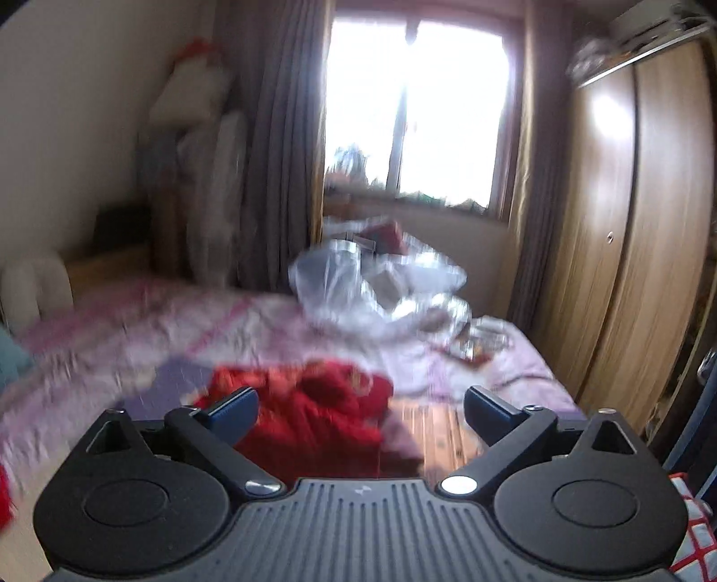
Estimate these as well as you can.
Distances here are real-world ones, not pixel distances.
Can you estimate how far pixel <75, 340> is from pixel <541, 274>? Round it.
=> 232 centimeters
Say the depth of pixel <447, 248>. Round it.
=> 196 centimeters
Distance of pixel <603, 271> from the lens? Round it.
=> 116 centimeters
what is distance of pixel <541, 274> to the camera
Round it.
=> 183 centimeters
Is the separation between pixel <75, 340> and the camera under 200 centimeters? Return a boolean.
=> True
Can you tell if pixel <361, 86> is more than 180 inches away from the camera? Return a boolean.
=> False
